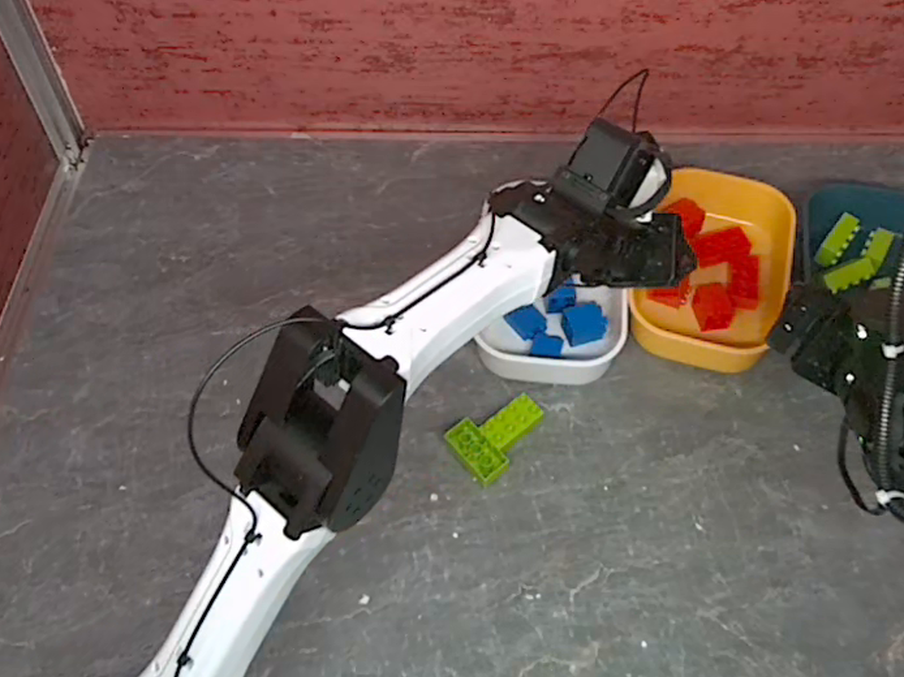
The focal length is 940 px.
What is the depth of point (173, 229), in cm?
114.4
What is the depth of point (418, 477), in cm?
94.3
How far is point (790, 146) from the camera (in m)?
1.235
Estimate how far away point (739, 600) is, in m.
0.869
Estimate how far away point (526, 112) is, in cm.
123.7
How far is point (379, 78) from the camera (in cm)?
118.8
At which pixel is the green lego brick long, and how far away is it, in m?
(512, 423), 0.963 m
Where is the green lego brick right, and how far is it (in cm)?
(877, 254), 108.8 cm
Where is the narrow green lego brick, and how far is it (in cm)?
(476, 449), 94.2 cm
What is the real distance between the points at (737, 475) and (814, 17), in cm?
54.8
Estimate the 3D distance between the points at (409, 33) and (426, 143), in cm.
16.0
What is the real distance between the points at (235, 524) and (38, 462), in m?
0.420
